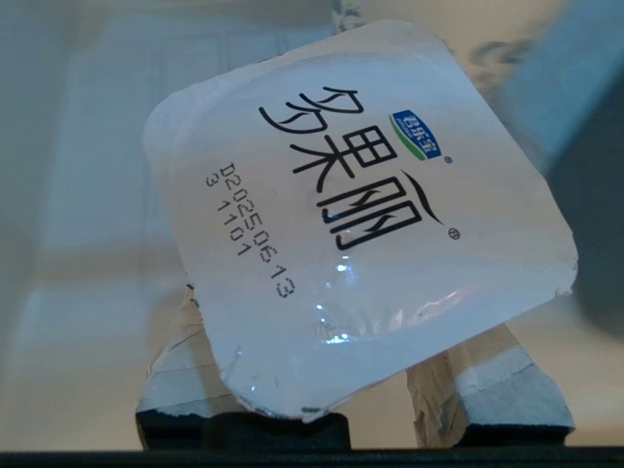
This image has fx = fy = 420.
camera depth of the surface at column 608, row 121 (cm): 12
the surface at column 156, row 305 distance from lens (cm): 15
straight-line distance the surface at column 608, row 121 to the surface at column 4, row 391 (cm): 20
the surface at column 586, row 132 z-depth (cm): 13
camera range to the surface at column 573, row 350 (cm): 15
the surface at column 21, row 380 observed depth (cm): 13
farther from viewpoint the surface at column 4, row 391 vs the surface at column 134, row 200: surface at column 134, row 200
